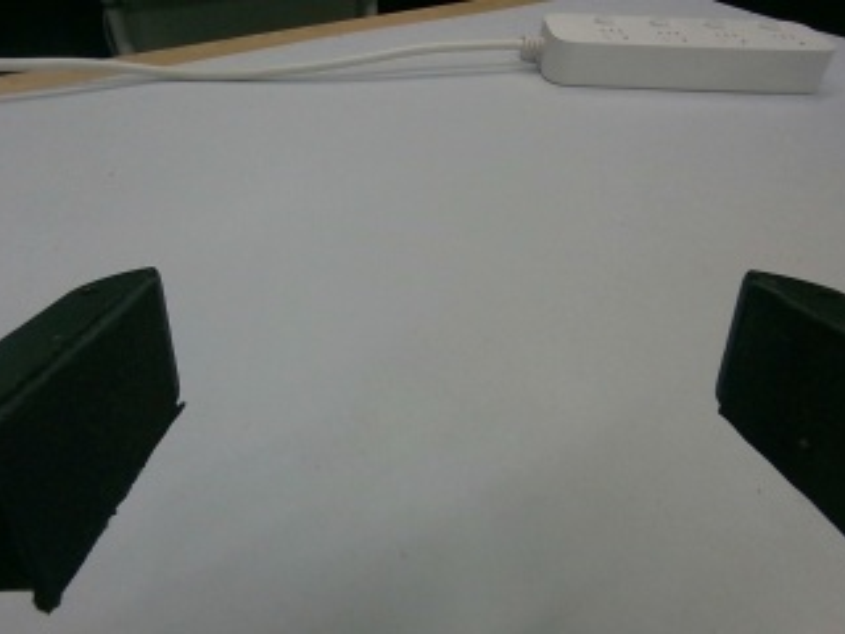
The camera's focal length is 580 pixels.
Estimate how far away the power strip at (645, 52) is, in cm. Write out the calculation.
True span ≈ 20.0 cm
Opposite edges: (542, 49), (830, 58)
Apparent span = √((830 - 542)² + (58 - 49)²) = 288 px
Distance = focal length · true span / apparent span = 580 · 20.0 / 288 = 40.3 cm
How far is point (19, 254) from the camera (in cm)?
25.7
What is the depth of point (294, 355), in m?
0.217
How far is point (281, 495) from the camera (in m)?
0.175
